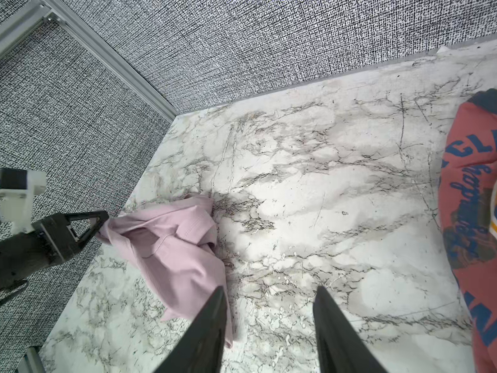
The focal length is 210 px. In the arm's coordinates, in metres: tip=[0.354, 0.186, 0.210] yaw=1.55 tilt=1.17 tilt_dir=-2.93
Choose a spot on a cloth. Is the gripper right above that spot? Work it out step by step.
Cloth: pixel (164, 237)
Spot straight below the gripper: (353, 326)
Error right in the picture ≈ -0.273 m
Error up in the picture ≈ 0.127 m
Picture right, in the arm's axes = (cos(yaw), sin(yaw)) = (cos(1.55), sin(1.55)) = (0.021, 1.000)
Picture up, in the arm's axes = (-sin(yaw), cos(yaw)) = (-1.000, 0.021)
Move = error right × picture right + error up × picture up = -0.273 × (0.021, 1.000) + 0.127 × (-1.000, 0.021) = (-0.133, -0.270) m
New position = tip + move = (0.354, 0.186) + (-0.133, -0.270) = (0.221, -0.084) m
Length of the move = √((-0.133)² + (-0.270)²) = 0.301 m
Lined up (within 0.02 m)? 0.301 ≥ 0.02, so no
